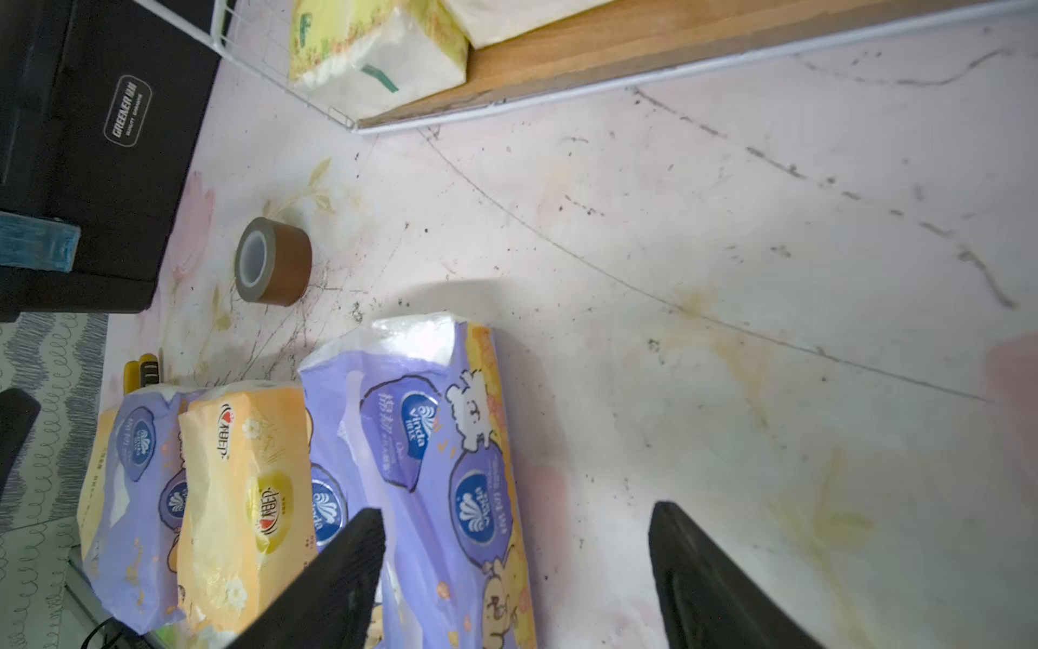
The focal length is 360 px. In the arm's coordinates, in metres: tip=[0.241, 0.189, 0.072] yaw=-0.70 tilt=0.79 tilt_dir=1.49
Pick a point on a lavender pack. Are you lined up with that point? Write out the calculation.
Lavender pack: pixel (427, 450)
Where the gripper would land if it went straight down: (593, 472)
Offset right in the picture ~ -0.051 m
Offset up in the picture ~ 0.009 m
Picture right, in the arm's axes = (cos(yaw), sin(yaw)) = (cos(-0.70), sin(-0.70)) = (0.765, -0.644)
Picture up, in the arm's axes = (-sin(yaw), cos(yaw)) = (0.644, 0.765)
Move = offset right * picture right + offset up * picture up = -0.051 * (0.765, -0.644) + 0.009 * (0.644, 0.765) = (-0.033, 0.040) m
Target = tip + move = (0.241, 0.189) + (-0.033, 0.040) = (0.208, 0.229) m
Length of the move = sqrt((-0.033)**2 + 0.040**2) = 0.052 m
Lined up (within 0.02 m)? 0.052 >= 0.02, so no
